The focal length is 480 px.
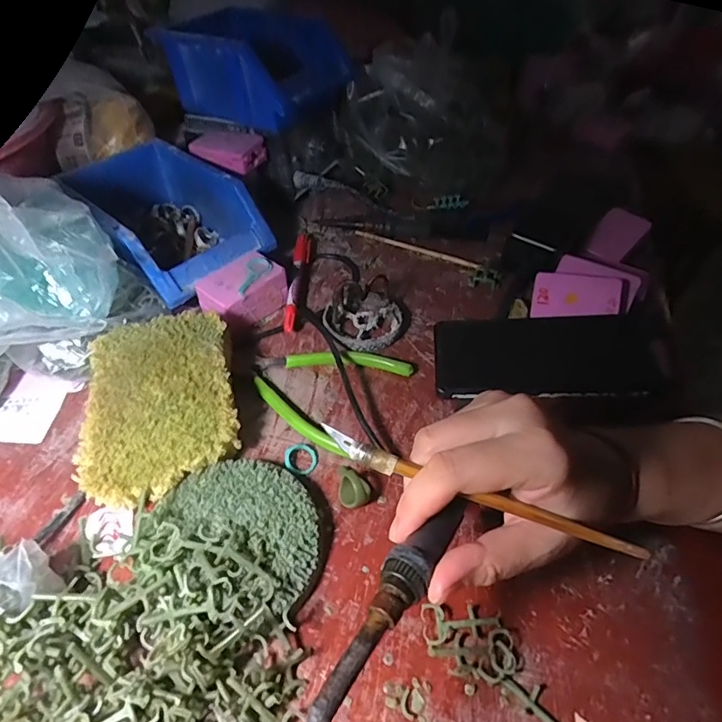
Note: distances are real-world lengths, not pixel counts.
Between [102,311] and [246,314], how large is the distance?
110mm

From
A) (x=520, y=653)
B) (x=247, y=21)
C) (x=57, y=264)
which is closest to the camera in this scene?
(x=520, y=653)

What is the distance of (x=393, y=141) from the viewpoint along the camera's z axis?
51.2 centimetres

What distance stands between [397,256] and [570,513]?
34.0cm

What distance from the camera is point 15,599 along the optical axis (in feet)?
0.770

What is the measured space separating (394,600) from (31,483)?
10.65 inches

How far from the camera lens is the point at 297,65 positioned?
1.811 feet

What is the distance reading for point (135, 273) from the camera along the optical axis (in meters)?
0.401

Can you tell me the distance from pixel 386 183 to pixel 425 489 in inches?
17.25

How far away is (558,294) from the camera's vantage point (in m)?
0.419

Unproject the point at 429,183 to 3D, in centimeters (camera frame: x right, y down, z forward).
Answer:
(8.0, -20.7, 56.1)

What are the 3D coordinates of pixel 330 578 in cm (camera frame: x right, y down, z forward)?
(-1.8, 12.9, 28.6)

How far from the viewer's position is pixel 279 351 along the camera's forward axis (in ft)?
1.341

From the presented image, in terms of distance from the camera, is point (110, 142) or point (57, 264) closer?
point (57, 264)

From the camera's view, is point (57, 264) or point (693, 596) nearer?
point (693, 596)

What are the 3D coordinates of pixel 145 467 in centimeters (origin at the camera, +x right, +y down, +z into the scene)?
(-13.5, 6.7, 30.1)

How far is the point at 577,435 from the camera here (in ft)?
0.853

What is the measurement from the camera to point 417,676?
0.254 m

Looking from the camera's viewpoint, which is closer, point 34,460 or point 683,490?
point 683,490

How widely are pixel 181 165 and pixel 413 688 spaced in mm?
484

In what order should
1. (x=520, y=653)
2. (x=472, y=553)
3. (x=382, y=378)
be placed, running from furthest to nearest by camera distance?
(x=382, y=378), (x=520, y=653), (x=472, y=553)

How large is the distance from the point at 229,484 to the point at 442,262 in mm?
313

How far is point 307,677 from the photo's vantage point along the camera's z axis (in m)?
0.252
